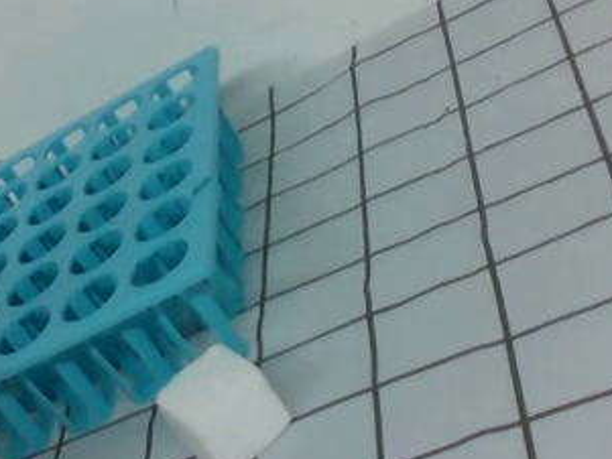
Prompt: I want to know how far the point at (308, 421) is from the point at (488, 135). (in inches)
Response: 5.9 in

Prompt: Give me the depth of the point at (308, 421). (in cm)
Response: 42.0 cm

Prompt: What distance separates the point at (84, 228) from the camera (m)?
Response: 0.520 m

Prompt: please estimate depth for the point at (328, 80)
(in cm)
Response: 60.7 cm

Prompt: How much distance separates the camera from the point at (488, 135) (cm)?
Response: 50.1 cm

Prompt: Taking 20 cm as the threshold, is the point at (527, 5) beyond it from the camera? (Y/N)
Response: Y

